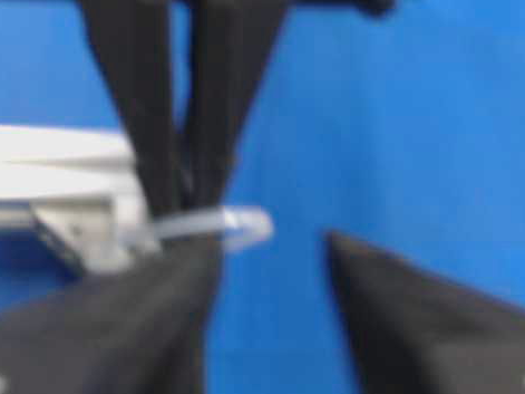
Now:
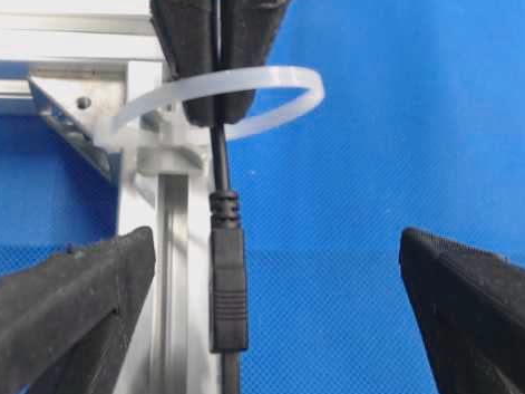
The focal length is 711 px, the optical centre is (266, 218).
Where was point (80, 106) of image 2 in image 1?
[76, 234]
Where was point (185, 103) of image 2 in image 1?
[162, 239]
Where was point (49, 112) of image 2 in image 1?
[49, 238]
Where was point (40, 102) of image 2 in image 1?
[41, 231]
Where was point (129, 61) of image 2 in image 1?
[115, 196]
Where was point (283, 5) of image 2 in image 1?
[237, 166]
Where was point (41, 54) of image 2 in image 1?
[41, 191]
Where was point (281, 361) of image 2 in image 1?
out of view
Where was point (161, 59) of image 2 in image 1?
[140, 194]
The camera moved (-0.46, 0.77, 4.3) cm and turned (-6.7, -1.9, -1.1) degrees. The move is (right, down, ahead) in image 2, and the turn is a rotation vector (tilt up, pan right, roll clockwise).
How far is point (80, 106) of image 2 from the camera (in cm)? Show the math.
Match in image 1: (76, 234)
Lens distortion: small
Corrected for the turn = (76, 234) rotated by (6.7, 1.9, 1.1) degrees = (101, 147)
Shift in y = 147 - 106 = 41 px
Pixels from centre = 147 - 218 = -71 px
Depth = (focal length * move down - pixels from centre * move ahead) / shift = (711 * 0.77 - (-71) * 4.3) / 41 = (547.47 - (-305.3)) / 41 = 852.77 / 41 = 20.8 cm
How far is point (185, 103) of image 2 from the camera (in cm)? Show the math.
Match in image 1: (162, 239)
Lens distortion: small
Corrected for the turn = (162, 239) rotated by (6.7, 1.9, 1.1) degrees = (186, 154)
Shift in y = 154 - 103 = 51 px
Pixels from centre = 154 - 218 = -64 px
Depth = (focal length * move down - pixels from centre * move ahead) / shift = (711 * 0.77 - (-64) * 4.3) / 51 = (547.47 - (-275.2)) / 51 = 822.67 / 51 = 16.1 cm
